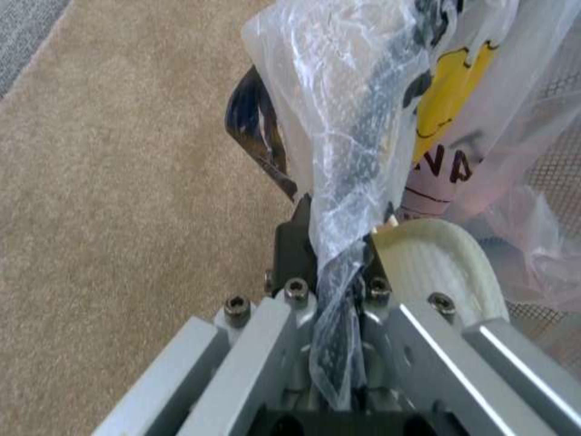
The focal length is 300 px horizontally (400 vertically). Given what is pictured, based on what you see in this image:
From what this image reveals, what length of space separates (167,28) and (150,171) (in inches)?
10.08

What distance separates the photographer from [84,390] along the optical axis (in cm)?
30.1

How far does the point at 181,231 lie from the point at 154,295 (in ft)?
0.239

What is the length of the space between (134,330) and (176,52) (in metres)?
0.378

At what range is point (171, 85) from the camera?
499 mm

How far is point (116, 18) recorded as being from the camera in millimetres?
535

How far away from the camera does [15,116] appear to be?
41.1cm

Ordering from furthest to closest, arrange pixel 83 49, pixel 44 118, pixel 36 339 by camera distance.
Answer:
pixel 83 49, pixel 44 118, pixel 36 339

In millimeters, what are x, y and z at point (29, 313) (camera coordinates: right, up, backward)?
(-283, -77, -318)

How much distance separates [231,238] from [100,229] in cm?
16.4

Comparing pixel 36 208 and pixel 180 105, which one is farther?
pixel 180 105

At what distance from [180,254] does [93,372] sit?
0.131 metres

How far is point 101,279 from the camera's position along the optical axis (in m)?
0.348

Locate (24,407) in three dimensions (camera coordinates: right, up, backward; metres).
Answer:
(-0.258, -0.137, -0.285)

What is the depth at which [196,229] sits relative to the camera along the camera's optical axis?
0.402 meters

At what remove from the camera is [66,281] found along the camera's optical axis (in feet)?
1.115

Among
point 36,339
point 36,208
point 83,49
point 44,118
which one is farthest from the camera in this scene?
point 83,49

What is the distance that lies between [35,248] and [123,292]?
112mm

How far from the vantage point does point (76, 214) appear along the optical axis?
0.374m

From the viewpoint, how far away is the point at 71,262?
0.349 m

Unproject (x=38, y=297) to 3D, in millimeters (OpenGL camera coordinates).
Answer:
(-281, -65, -326)

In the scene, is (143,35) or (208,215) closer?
(208,215)
